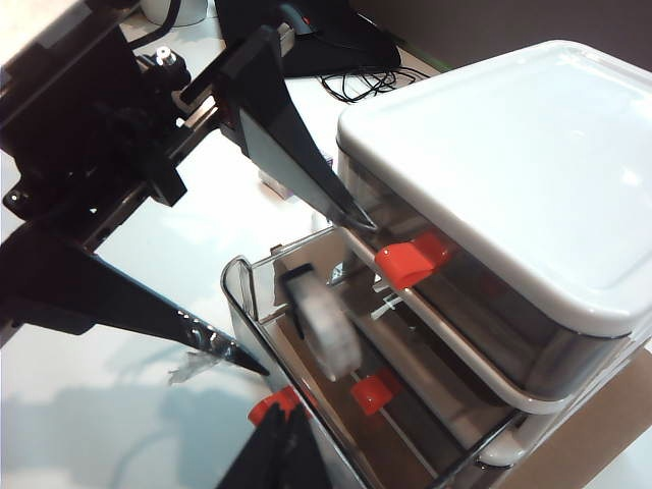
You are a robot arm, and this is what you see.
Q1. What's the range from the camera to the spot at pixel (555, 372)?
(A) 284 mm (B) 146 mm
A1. (B)

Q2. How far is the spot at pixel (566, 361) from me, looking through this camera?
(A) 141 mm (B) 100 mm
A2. (A)

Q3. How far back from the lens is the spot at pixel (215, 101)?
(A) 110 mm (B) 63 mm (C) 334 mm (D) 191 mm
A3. (D)

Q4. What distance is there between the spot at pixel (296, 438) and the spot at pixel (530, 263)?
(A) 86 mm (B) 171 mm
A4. (A)

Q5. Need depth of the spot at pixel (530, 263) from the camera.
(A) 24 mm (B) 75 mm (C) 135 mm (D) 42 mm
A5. (C)

